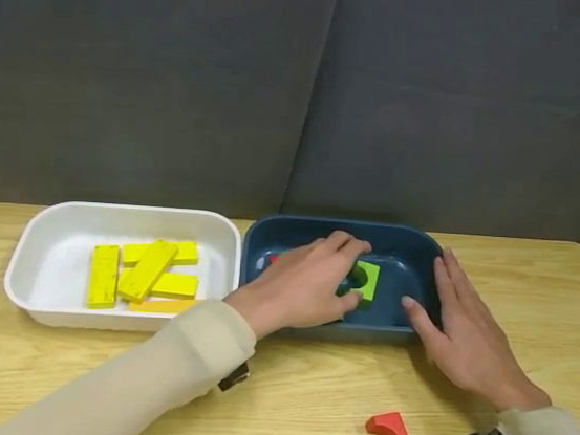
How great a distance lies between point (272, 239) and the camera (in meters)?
0.638

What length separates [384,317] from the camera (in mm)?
630

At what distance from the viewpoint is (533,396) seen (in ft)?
1.556

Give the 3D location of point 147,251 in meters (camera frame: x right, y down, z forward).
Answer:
(-0.171, 0.045, 0.611)

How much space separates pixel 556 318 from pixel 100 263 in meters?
0.568

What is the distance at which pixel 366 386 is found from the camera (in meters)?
0.560

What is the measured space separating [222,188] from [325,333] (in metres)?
0.234

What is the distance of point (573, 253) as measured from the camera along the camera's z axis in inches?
29.29

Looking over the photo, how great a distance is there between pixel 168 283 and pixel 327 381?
221 millimetres

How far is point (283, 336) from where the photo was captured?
0.586 m

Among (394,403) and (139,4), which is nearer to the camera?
(139,4)

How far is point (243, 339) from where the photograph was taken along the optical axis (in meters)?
0.418

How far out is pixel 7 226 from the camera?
25.89 inches

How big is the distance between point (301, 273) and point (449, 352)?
0.169 m

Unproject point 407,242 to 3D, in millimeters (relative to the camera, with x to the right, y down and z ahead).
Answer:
(148, 36, 657)

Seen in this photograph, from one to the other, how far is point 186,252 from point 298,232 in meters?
0.145

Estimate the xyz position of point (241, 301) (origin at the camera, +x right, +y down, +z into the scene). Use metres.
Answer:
(-0.044, 0.083, 0.456)

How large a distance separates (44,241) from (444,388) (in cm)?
48.6

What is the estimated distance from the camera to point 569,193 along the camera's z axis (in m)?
0.668
